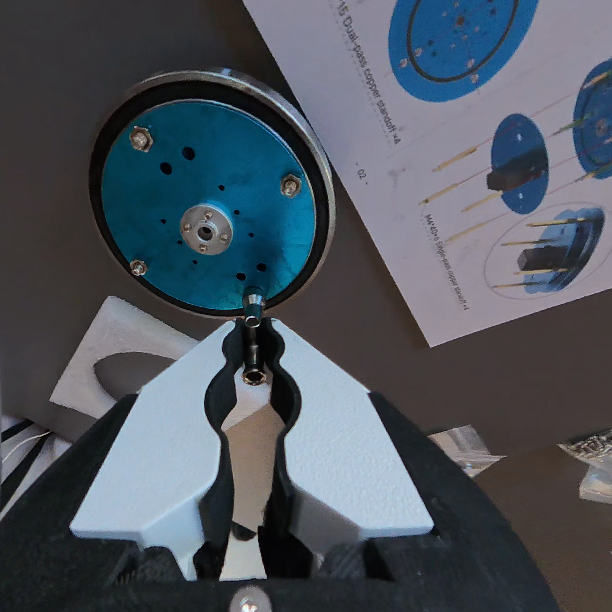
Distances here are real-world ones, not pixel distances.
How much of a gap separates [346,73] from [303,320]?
0.109 metres

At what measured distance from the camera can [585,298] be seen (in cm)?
19.1

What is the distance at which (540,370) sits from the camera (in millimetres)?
223

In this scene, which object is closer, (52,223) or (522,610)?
(522,610)

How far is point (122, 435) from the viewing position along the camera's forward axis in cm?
7.4

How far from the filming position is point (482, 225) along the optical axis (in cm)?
16.9

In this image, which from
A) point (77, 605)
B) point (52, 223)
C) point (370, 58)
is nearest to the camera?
point (77, 605)

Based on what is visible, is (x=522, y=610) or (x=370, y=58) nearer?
(x=522, y=610)

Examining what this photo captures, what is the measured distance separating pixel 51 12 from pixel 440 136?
13.6 centimetres

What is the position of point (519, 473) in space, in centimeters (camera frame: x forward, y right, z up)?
(29.7, 16.4, -13.4)

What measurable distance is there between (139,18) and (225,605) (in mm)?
160

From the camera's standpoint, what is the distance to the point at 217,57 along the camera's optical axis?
0.431 ft

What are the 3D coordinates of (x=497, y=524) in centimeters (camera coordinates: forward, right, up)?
(6.6, 3.3, -3.9)

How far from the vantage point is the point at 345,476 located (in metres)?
0.071

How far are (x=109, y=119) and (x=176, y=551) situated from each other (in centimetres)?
12.6

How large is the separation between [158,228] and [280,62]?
69mm

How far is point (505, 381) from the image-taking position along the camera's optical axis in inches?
9.03

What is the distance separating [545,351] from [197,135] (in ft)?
0.662

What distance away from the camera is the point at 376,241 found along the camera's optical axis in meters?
0.173

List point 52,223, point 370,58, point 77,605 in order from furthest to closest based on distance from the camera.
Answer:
point 52,223
point 370,58
point 77,605

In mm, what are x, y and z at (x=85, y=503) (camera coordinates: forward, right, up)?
(59, -41, -37)

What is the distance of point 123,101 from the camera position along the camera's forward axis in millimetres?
115
